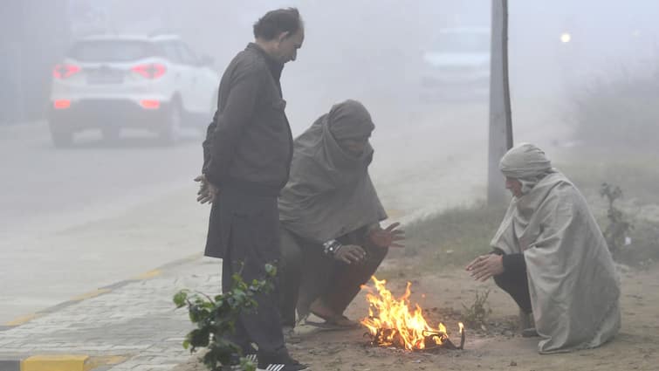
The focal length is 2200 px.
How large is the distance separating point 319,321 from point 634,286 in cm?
297

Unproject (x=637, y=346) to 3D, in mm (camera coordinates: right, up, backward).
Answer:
(1545, -805, -11022)

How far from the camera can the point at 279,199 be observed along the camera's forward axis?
12.2 metres

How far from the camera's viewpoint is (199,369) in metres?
10.7

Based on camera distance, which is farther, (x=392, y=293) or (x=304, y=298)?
(x=392, y=293)

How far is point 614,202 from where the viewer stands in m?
21.8

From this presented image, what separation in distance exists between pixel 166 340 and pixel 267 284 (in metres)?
4.79

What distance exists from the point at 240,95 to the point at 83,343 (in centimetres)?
284

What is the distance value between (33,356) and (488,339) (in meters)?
2.44

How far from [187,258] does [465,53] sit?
37.7m

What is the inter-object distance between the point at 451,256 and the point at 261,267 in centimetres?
706

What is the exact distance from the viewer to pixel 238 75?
991 cm

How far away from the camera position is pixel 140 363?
11.1m

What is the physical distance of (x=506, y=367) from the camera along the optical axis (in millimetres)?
10377

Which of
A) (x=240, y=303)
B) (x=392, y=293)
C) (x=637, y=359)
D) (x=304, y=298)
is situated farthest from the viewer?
(x=392, y=293)

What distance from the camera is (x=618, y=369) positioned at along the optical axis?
1002 centimetres

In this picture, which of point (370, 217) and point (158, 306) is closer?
point (370, 217)

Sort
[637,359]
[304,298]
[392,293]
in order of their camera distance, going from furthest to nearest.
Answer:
[392,293] > [304,298] > [637,359]

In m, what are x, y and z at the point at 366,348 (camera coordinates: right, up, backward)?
(0.19, -0.84, -11.28)

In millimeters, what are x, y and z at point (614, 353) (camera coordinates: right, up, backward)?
(1396, -820, -10752)

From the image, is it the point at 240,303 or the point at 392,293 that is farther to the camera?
the point at 392,293

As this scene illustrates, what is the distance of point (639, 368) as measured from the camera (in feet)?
32.8

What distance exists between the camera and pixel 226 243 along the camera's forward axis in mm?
10309
